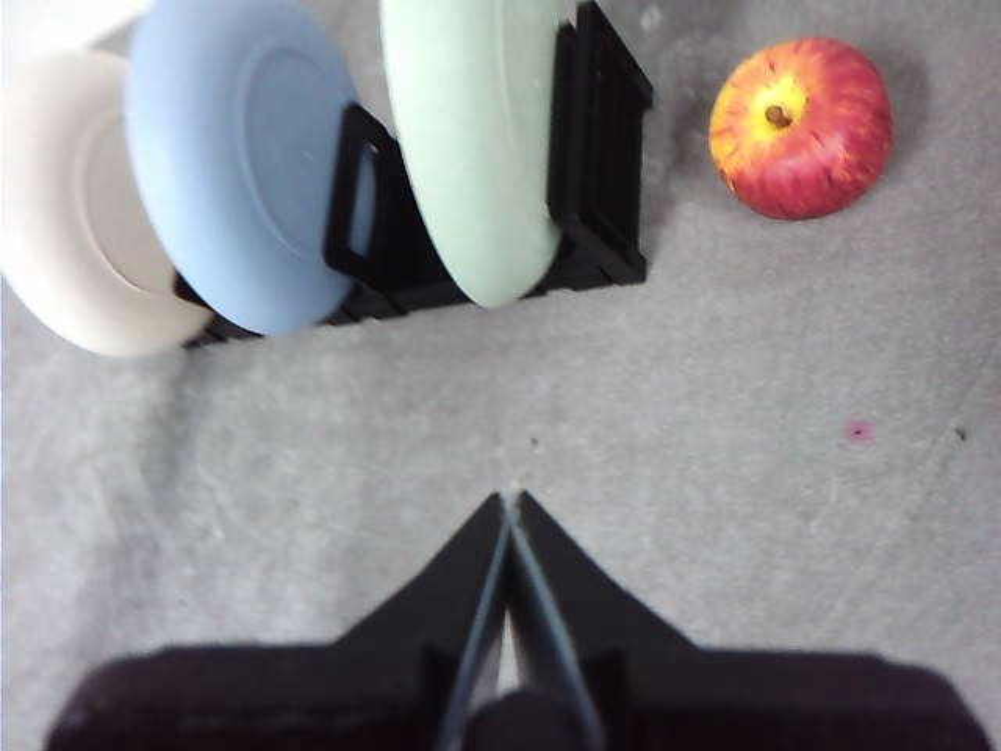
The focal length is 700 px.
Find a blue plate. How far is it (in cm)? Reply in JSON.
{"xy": [241, 89], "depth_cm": 34.2}
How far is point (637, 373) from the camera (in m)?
0.36
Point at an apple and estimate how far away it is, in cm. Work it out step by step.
Pixel: (801, 125)
Edges: (773, 46), (828, 212)
Apparent size = sqrt((828 - 773)**2 + (212 - 46)**2) = 175 px
True size ~ 7.3 cm
Depth = focal length * true size / apparent size = 700 * 7.3 / 175 = 29.2 cm
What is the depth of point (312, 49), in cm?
39.8
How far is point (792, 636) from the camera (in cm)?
29.6
